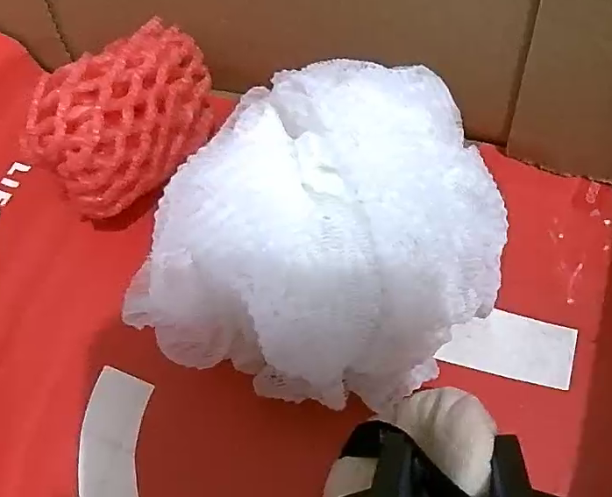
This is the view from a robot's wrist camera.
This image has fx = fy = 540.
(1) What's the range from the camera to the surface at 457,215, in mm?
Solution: 112 millimetres.
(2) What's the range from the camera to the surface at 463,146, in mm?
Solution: 124 millimetres.
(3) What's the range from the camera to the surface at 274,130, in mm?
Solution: 110 millimetres.
